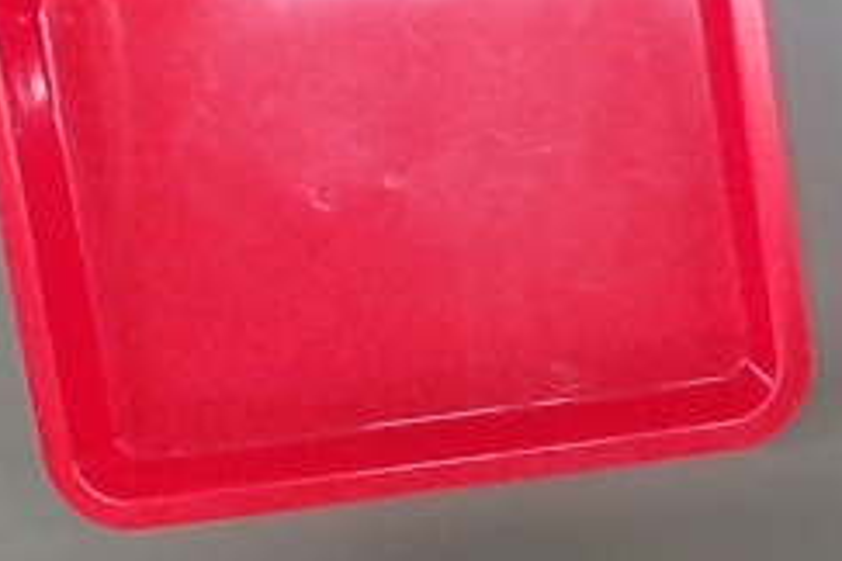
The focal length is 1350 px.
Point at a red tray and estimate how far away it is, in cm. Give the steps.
Pixel: (389, 164)
Edge pixels: (0, 233), (779, 122)
Apparent size = sqrt((779 - 0)^2 + (233 - 122)^2) = 787 px
Actual size: about 33.3 cm
Depth = focal length * actual size / apparent size = 1350 * 33.3 / 787 = 57.1 cm
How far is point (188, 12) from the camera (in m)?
0.586
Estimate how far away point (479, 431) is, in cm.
59.1
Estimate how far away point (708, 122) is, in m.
0.584
